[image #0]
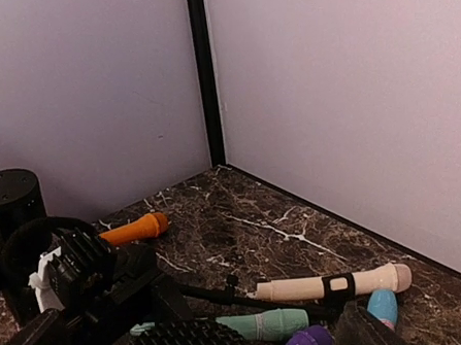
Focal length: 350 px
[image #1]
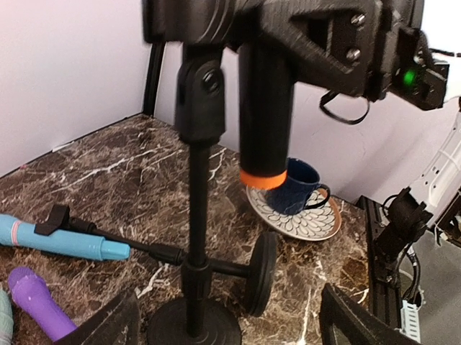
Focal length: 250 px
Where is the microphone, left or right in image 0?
right
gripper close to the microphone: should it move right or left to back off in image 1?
right
